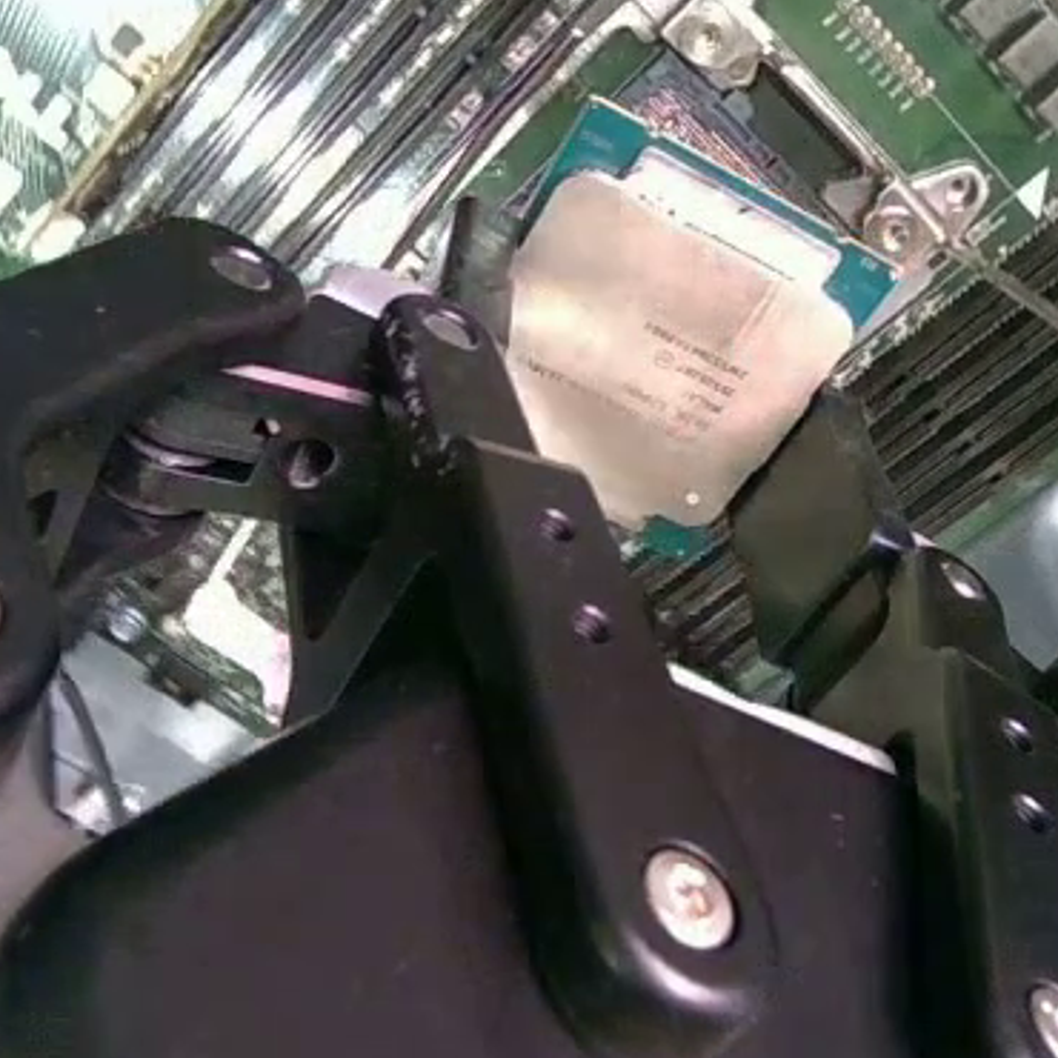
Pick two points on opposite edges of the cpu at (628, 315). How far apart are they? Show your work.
Physical span ≈ 4.3 cm
Edges: (516, 248), (798, 417)
Span in pixels = sqrt((798 - 516)^2 + (417 - 248)^2) = 329 px
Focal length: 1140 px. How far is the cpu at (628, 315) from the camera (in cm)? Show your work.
Distance = focal length * physical span / span in pixels = 1140 * 4.3 / 329 = 14.9 cm
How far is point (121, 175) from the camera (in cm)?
18.9
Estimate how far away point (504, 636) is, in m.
0.08
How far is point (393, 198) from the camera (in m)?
0.19
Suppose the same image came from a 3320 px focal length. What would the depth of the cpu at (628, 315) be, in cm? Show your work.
Distance = focal length * physical span / span in pixels = 3320 * 4.3 / 329 = 43.4 cm
